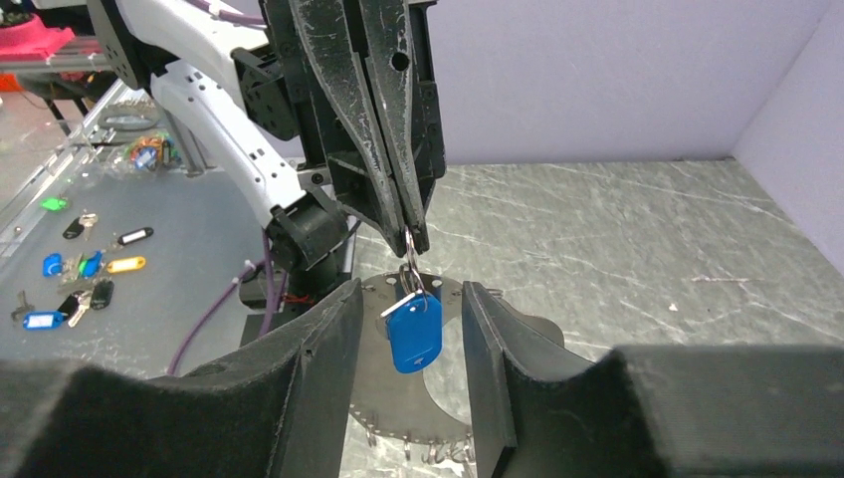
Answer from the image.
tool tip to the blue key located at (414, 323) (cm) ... 1.9
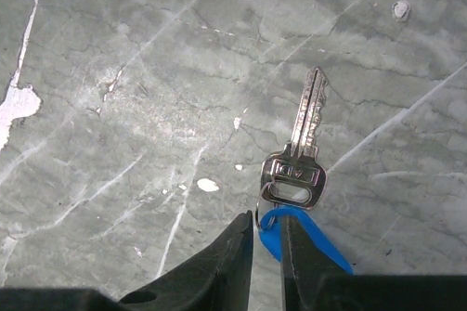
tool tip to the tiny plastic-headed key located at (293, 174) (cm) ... 2.1
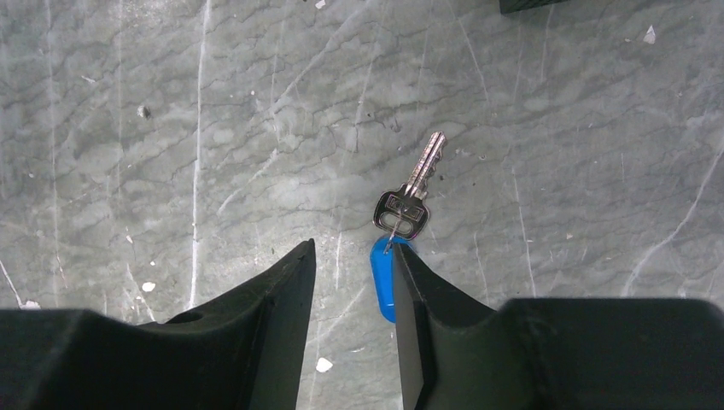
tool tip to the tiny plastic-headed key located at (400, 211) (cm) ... 3.7
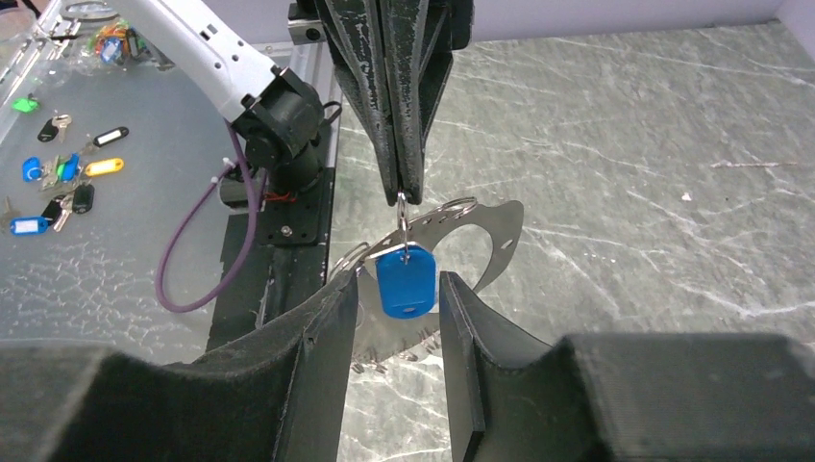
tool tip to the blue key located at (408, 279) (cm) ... 0.4
